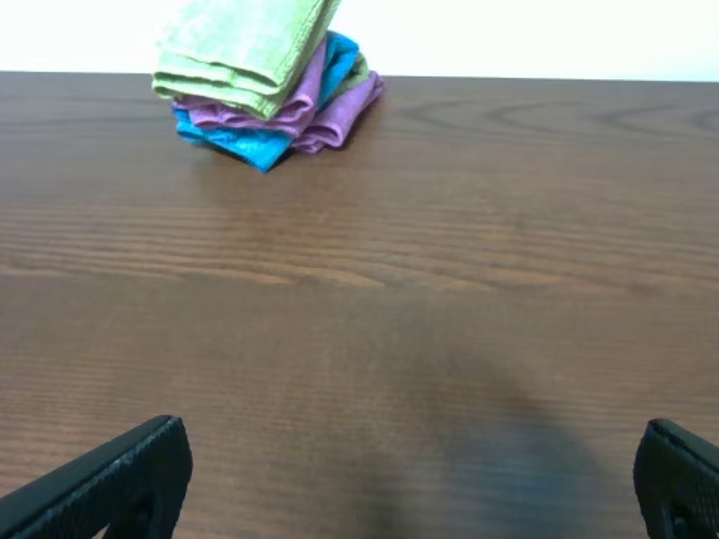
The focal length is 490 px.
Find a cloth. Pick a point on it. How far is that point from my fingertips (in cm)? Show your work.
Where the fingertips would meet: pixel (404, 442), depth ≈ 9.5 cm
Cloth: pixel (240, 44), depth ≈ 36.0 cm
Ahead = object depth − fingertip depth = 36.0 − 9.5 = 26.5 cm
Right of the fingertips ≈ -12.5 cm
Down from the fingertips ≈ -20.2 cm
Total distance = √(ahead² + right² + down²) = √(26.5² + (-12.5)² + (-20.2)²) = 35.6 cm
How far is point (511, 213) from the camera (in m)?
0.380
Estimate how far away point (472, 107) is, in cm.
51.4
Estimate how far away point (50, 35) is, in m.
0.583
